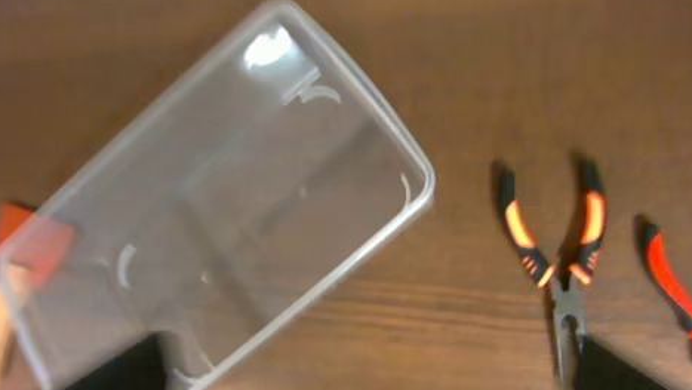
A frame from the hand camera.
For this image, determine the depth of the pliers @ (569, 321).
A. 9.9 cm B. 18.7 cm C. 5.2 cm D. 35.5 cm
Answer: D.
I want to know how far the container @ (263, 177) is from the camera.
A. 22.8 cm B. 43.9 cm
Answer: B.
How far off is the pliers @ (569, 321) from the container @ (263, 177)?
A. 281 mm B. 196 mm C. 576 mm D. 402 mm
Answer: A.
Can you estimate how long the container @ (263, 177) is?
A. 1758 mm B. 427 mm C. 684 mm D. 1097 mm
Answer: B.
